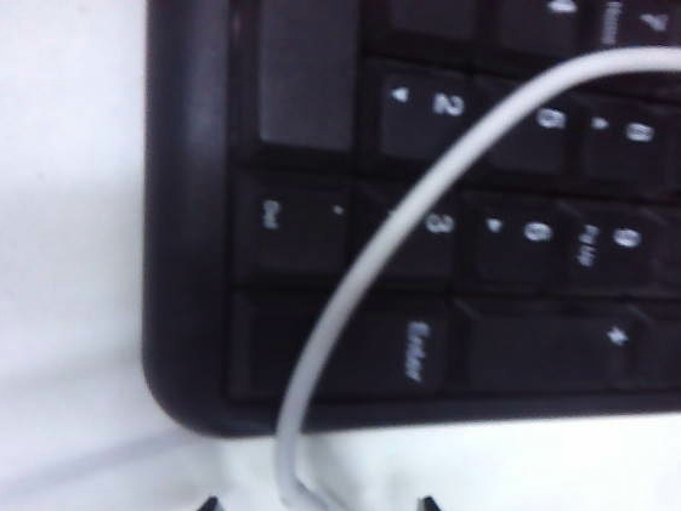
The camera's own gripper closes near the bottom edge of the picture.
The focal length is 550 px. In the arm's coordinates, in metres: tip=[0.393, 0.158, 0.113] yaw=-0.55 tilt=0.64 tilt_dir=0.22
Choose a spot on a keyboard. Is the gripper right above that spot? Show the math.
Keyboard: at (578, 282)
Spot straight below the gripper: (308, 487)
Offset right in the picture ≈ 0.051 m
Offset up in the picture ≈ 0.038 m
Picture right, in the arm's axes = (cos(yaw), sin(yaw)) = (cos(-0.55), sin(-0.55)) = (0.853, -0.523)
Picture up, in the arm's axes = (-sin(yaw), cos(yaw)) = (0.523, 0.853)
Move = offset right × picture right + offset up × picture up = 0.051 × (0.853, -0.523) + 0.038 × (0.523, 0.853) = (0.063, 0.006) m
Goal = tip + move = (0.393, 0.158) + (0.063, 0.006) = (0.456, 0.164) m
Distance to move = √(0.063² + 0.006²) = 0.063 m
Lined up (within 0.02 m)? 0.063 ≥ 0.02, so no
